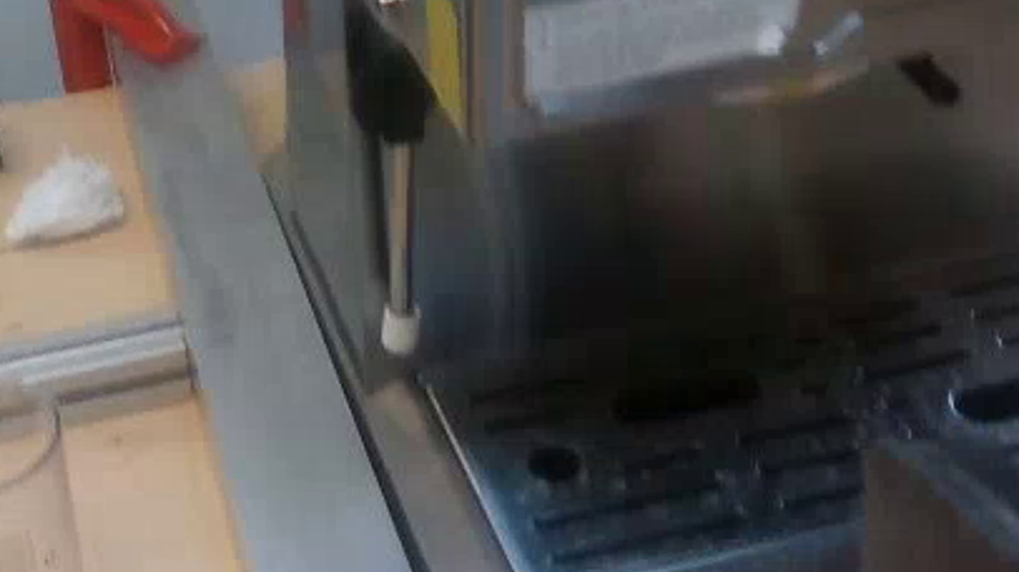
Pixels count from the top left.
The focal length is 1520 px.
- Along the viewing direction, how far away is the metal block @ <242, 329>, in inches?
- The metal block @ <242, 329> sits about 23.2 inches away.
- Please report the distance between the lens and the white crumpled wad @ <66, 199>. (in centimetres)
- About 73.0 centimetres.
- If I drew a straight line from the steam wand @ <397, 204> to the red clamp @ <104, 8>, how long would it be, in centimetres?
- About 34.3 centimetres.
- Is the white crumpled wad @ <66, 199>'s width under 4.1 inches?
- Yep.
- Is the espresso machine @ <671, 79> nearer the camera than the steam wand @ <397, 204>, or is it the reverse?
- It's the espresso machine.
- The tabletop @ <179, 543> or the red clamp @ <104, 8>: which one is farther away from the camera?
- The red clamp.
